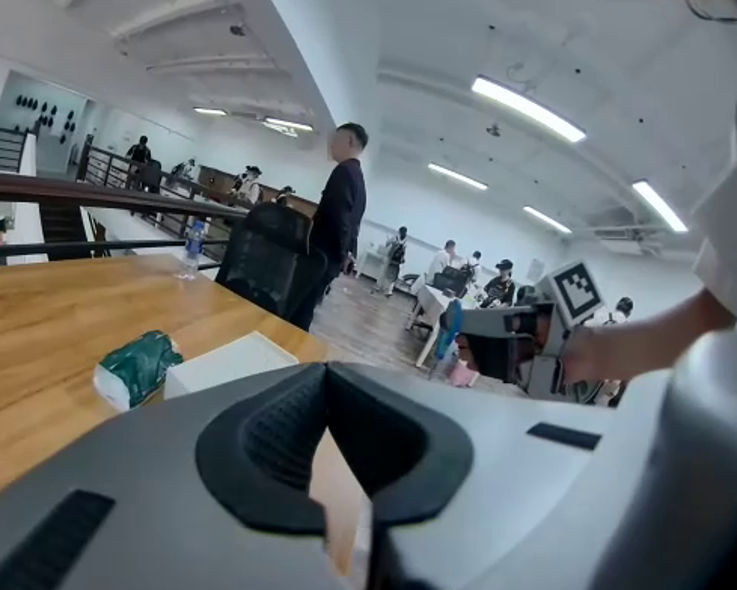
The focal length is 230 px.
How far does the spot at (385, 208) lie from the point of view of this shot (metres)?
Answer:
~5.27 metres
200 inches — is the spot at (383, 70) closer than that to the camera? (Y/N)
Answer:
Y
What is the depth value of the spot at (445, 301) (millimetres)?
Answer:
~2973 millimetres
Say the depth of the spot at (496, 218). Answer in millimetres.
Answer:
~5347 millimetres
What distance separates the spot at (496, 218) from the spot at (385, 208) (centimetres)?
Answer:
~288 centimetres
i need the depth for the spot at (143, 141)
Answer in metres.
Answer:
~2.53 metres
